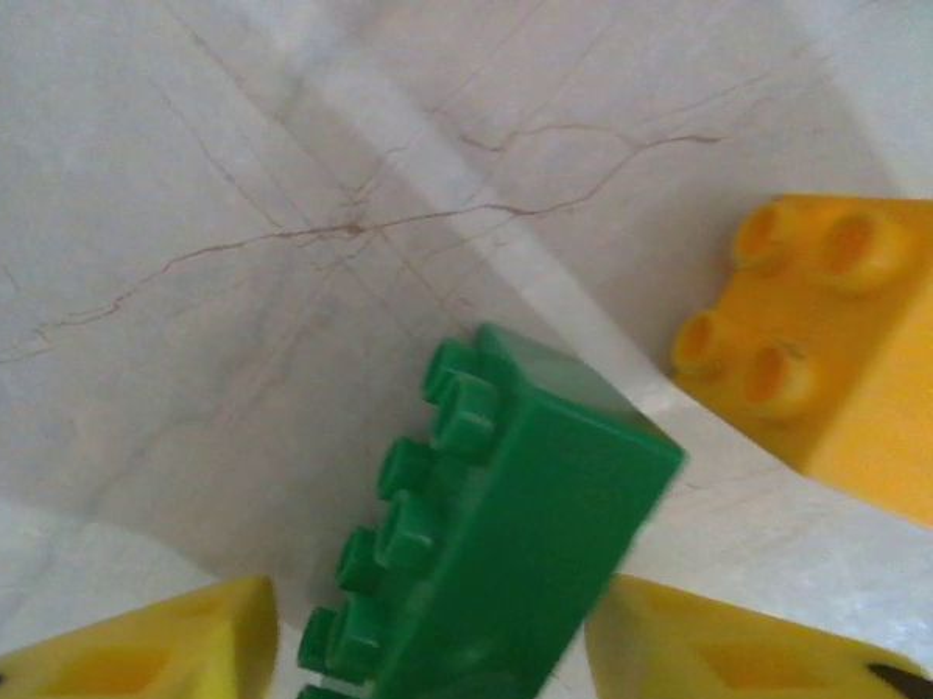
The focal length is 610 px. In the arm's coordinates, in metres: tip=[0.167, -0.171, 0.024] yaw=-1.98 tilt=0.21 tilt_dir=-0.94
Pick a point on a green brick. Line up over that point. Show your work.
Green brick: pixel (482, 578)
Going straight down, the gripper lands at: (430, 606)
Error right in the picture ≈ 0.003 m
Error up in the picture ≈ 0.020 m
Picture right, in the arm's axes = (cos(yaw), sin(yaw)) = (cos(-1.98), sin(-1.98)) = (-0.398, -0.917)
Picture up, in the arm's axes = (-sin(yaw), cos(yaw)) = (0.917, -0.398)
Move = error right × picture right + error up × picture up = 0.003 × (-0.398, -0.917) + 0.020 × (0.917, -0.398) = (0.017, -0.011) m
Target = tip + move = (0.167, -0.171) + (0.017, -0.011) = (0.184, -0.182) m
Distance to move = √(0.017² + (-0.011)²) = 0.02025 m
Lined up to begin with (within 0.02 m)? 0.02025 ≥ 0.02, so no
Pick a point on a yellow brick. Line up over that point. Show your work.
Yellow brick: pixel (832, 351)
Going straight down, the gripper lands at: (430, 606)
Error right in the picture ≈ 0.043 m
Error up in the picture ≈ 0.044 m
Picture right, in the arm's axes = (cos(yaw), sin(yaw)) = (cos(-1.98), sin(-1.98)) = (-0.398, -0.917)
Picture up, in the arm's axes = (-sin(yaw), cos(yaw)) = (0.917, -0.398)
Move = error right × picture right + error up × picture up = 0.043 × (-0.398, -0.917) + 0.044 × (0.917, -0.398) = (0.023, -0.057) m
Target = tip + move = (0.167, -0.171) + (0.023, -0.057) = (0.190, -0.228) m
Distance to move = √(0.023² + (-0.057)²) = 0.061 m
Lined up to begin with (within 0.02 m)? 0.061 ≥ 0.02, so no
